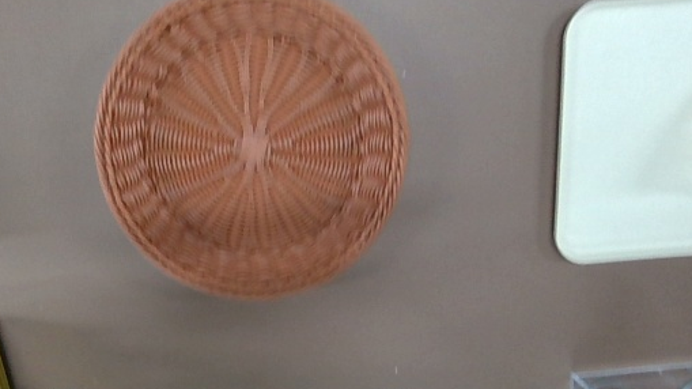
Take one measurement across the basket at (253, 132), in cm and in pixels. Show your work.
Actual span ~ 29.0 cm
Opposite edges: (95, 139), (407, 139)
Span in the image = 407 - 95 = 312 px
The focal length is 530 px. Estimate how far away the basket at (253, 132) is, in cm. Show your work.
Distance = focal length * actual span / span in the image = 530 * 29.0 / 312 = 49.3 cm
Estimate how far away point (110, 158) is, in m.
0.499
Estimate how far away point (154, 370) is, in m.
0.607
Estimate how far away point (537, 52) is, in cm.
52.4
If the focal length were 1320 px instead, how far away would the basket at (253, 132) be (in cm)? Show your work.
Distance = focal length * actual span / span in the image = 1320 * 29.0 / 312 = 122.7 cm
